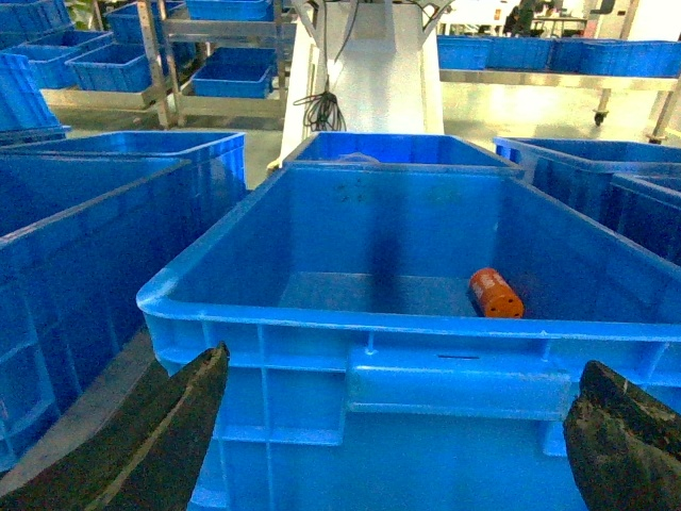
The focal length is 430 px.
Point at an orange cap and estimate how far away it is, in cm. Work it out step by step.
Pixel: (496, 293)
Edge pixels: (478, 308), (511, 286)
Apparent size = √((511 − 478)² + (308 − 286)²) = 40 px
Actual size ≈ 4.6 cm
Distance from the camera = focal length × actual size / apparent size = 430 × 4.6 / 40 = 49.4 cm
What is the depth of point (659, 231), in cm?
51.3
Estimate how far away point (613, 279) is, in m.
0.327
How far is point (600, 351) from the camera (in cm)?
20.3
